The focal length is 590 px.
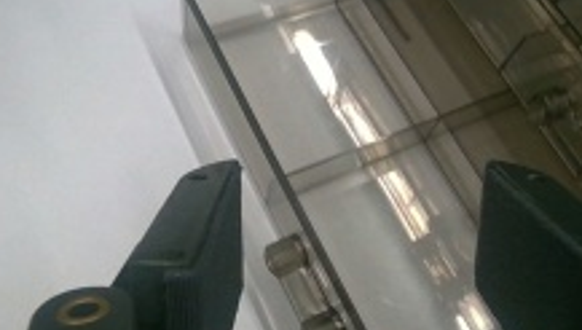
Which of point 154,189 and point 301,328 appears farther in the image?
point 154,189

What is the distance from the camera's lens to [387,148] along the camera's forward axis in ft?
0.72

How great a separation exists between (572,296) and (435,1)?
175 mm

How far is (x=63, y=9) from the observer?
227mm

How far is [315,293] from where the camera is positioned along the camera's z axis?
171 millimetres

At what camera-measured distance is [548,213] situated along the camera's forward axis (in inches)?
3.17

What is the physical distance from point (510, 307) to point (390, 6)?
177 millimetres

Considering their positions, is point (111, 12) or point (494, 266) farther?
point (111, 12)

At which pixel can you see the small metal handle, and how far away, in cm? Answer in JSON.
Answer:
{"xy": [307, 296], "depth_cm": 17.1}

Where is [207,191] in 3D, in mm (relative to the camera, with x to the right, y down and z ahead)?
(-13, 4, 89)

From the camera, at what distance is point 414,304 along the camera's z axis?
0.19m

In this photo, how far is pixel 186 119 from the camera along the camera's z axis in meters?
0.21

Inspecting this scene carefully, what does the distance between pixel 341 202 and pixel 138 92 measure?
84mm

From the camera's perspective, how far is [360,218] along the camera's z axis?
204 mm

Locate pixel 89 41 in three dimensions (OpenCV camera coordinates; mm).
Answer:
(-76, -47, 221)

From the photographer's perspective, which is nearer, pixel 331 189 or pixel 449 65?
pixel 331 189

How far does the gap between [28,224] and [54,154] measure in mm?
26

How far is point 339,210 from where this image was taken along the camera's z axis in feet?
0.67
